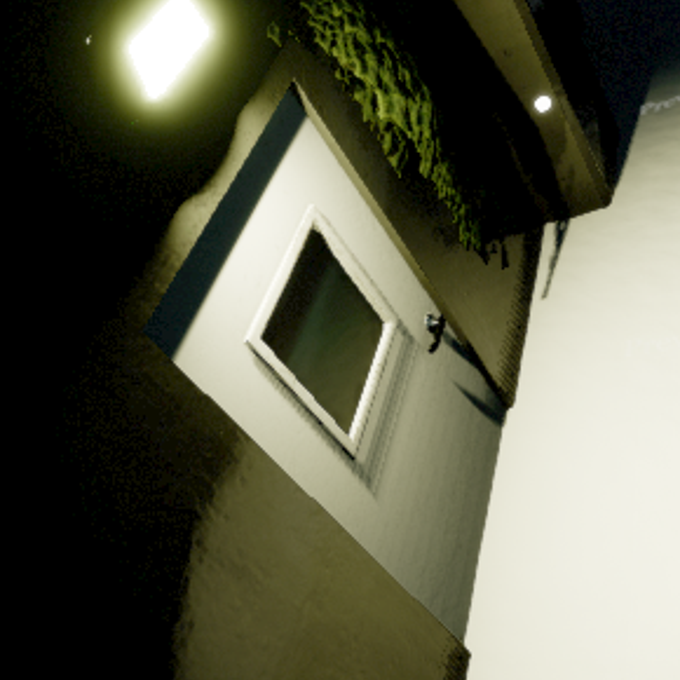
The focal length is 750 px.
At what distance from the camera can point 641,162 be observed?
554 centimetres

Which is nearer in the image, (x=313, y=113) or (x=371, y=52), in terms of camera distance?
(x=313, y=113)

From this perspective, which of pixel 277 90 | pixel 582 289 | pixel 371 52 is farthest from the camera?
pixel 582 289

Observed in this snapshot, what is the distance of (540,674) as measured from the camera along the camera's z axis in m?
3.42

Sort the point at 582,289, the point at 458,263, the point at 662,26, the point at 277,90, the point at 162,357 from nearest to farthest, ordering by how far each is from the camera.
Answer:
the point at 162,357 → the point at 277,90 → the point at 458,263 → the point at 582,289 → the point at 662,26

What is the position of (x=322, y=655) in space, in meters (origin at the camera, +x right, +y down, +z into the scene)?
(-0.07, 1.17, 2.79)

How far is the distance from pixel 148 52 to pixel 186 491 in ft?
4.53

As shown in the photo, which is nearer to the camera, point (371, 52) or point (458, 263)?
point (371, 52)

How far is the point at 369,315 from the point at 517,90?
2.27 meters

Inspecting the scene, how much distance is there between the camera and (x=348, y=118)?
11.8 feet

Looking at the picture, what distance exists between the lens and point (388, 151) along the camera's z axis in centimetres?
383

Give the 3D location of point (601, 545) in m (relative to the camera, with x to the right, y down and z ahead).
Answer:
(1.28, 1.01, 3.68)

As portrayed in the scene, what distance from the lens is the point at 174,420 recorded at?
2405mm

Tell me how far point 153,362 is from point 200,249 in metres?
0.52

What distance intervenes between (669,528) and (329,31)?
9.26 ft

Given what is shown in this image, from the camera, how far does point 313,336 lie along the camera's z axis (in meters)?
3.19

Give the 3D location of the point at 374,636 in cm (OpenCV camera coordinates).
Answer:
(14, 121, 306)

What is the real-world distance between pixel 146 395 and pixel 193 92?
45.2 inches

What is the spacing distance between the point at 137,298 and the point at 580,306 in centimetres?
333

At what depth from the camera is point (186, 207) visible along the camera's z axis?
2.61m

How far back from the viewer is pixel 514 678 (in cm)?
346

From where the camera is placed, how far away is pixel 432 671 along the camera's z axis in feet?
11.1

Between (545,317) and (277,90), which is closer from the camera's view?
(277,90)
